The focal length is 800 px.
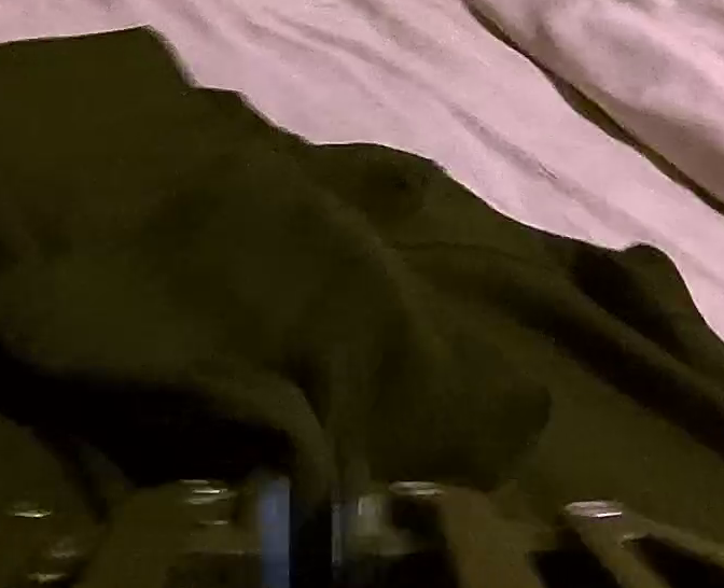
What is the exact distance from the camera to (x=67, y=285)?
154 millimetres

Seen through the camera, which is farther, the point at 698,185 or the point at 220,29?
the point at 698,185

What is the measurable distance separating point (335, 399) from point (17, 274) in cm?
6.9

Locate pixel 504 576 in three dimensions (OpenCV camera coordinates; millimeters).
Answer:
(15, 28, 76)

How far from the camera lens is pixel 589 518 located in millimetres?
88

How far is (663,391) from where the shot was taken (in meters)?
0.282

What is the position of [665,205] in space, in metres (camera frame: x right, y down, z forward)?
(0.187, -0.053, 0.469)

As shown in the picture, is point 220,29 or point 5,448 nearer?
point 5,448

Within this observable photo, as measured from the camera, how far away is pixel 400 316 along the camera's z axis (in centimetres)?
16.7

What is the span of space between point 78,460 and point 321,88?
0.852ft

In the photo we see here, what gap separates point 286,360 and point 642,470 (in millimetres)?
132

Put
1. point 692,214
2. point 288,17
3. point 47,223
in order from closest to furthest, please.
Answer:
1. point 47,223
2. point 288,17
3. point 692,214

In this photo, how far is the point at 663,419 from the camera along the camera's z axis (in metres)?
0.281

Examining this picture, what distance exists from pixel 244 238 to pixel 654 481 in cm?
14.6

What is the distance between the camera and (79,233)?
17.0 cm

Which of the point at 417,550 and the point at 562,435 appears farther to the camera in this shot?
the point at 562,435

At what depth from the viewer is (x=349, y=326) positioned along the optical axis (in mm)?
166

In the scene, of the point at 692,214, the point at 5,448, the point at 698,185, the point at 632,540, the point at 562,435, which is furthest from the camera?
the point at 698,185

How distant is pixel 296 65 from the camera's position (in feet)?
1.223

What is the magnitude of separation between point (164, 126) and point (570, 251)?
0.181 meters

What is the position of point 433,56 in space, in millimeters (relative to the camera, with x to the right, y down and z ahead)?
(44, -142, 466)

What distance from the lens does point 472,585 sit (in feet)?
0.244

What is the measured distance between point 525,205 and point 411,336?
0.218m
